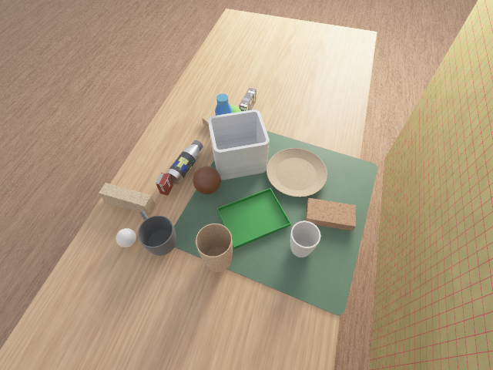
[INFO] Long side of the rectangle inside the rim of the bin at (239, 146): 12.0 cm
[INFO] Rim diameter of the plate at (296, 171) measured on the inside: 15.4 cm
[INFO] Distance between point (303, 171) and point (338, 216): 15.9 cm
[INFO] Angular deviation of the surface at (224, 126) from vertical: 0 degrees
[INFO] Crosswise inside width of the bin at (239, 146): 10.7 cm
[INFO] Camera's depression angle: 56 degrees
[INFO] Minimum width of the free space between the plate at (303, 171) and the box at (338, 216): 1.1 cm
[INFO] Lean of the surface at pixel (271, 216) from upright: 90 degrees
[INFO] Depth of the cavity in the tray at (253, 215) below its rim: 1.1 cm
